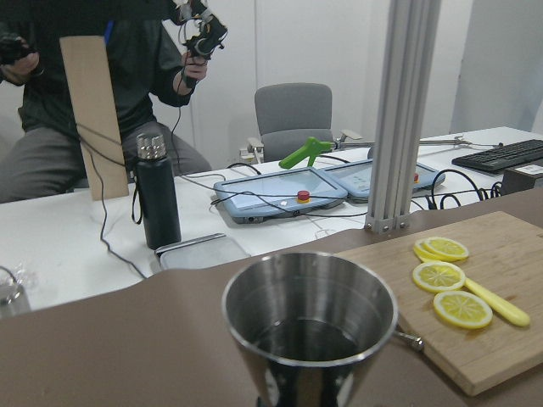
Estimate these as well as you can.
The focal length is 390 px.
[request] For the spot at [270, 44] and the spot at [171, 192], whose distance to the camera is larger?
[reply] spot at [270, 44]
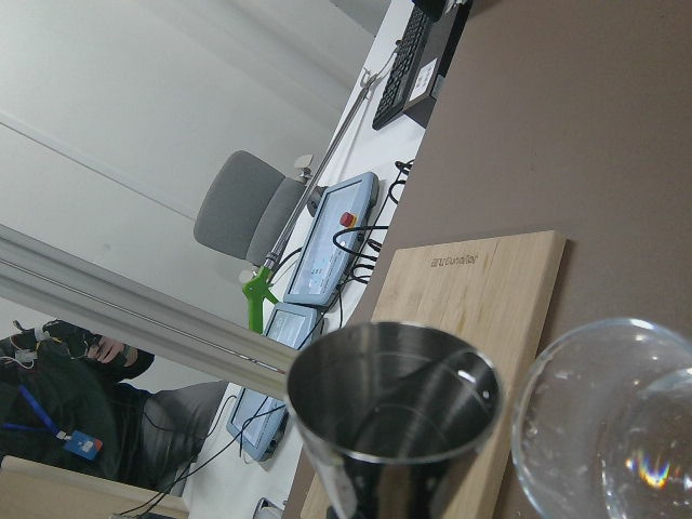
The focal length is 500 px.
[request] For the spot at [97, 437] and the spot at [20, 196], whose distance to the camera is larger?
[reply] spot at [20, 196]
